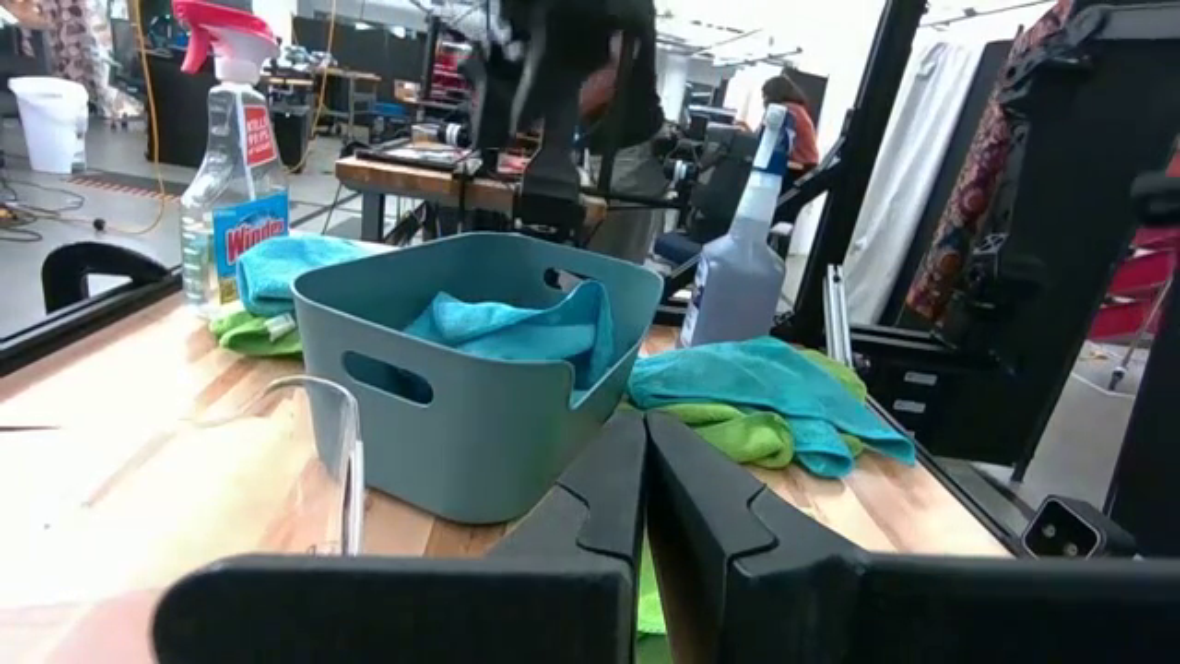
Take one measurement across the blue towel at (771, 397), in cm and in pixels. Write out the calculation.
Actual size ~ 24.4 cm
Edge pixels: (656, 354), (914, 450)
Size in the image = sqrt((914 - 656)**2 + (450 - 354)**2) = 275 px
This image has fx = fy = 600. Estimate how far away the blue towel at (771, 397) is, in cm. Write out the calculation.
Depth = focal length * actual size / size in the image = 600 * 24.4 / 275 = 53.2 cm
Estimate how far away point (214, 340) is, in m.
0.531
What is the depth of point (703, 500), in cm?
7.1
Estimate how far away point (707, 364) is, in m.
0.555
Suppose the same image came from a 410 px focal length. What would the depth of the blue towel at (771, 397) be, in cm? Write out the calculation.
Depth = focal length * actual size / size in the image = 410 * 24.4 / 275 = 36.4 cm
